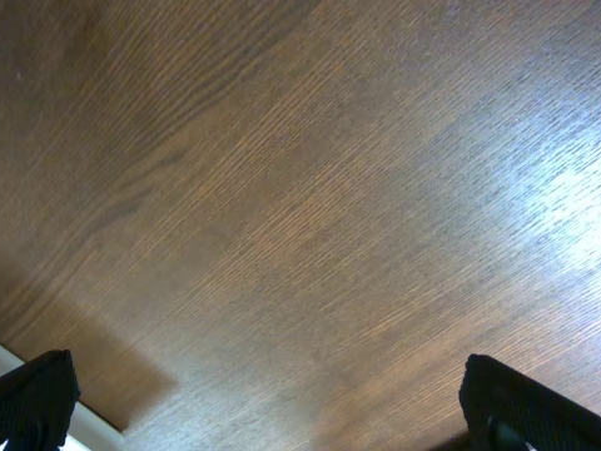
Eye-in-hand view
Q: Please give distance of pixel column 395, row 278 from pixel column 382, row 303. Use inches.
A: Approx. 0.9 in
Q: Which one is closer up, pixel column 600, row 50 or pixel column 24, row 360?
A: Pixel column 600, row 50
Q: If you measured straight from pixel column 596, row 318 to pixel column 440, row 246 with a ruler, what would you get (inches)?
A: Approx. 4.8 in
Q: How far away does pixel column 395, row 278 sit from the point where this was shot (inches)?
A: Approx. 11.3 in
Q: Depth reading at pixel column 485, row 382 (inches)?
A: Approx. 3.5 in
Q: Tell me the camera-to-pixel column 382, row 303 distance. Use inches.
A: Approx. 11.6 in
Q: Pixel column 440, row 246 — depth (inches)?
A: Approx. 10.9 in
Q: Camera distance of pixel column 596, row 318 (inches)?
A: Approx. 11.6 in
